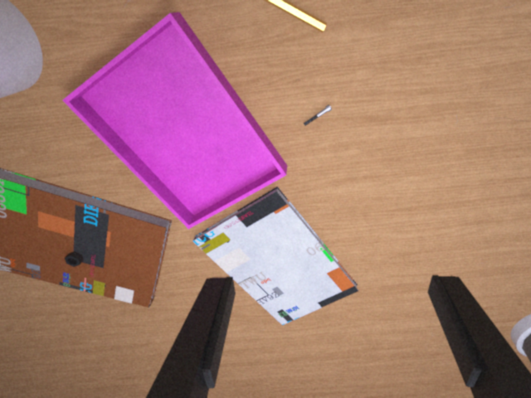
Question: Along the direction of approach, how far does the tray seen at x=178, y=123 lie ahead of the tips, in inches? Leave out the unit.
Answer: 9.2

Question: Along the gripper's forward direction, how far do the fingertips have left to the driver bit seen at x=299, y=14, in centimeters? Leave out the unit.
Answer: 22.9

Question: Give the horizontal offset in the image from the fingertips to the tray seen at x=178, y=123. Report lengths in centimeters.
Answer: left 13.6

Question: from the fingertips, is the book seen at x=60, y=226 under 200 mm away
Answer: No.

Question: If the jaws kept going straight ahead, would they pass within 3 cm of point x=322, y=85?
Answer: Yes.

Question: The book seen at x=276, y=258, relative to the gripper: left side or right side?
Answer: left

